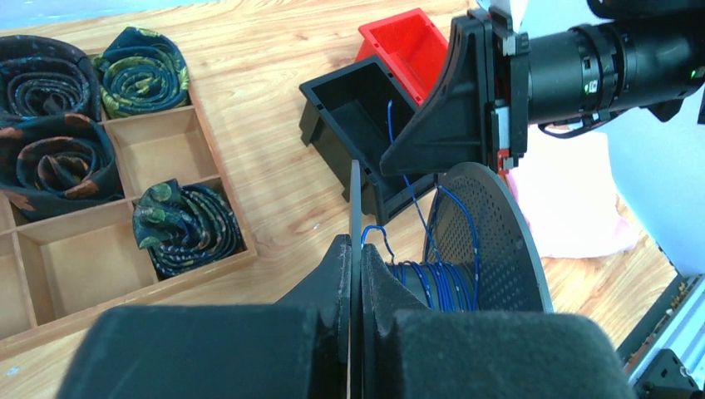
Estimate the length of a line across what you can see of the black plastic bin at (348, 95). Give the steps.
Actual size ~ 13.0 cm
Edge pixels: (328, 165), (413, 102)
Apparent size = sqrt((413 - 328)**2 + (165 - 102)**2) = 106 px
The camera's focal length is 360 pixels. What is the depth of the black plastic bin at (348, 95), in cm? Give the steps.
Depth = focal length * actual size / apparent size = 360 * 13.0 / 106 = 44.2 cm
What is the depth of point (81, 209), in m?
0.308
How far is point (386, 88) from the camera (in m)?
0.455
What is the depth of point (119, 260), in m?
0.343
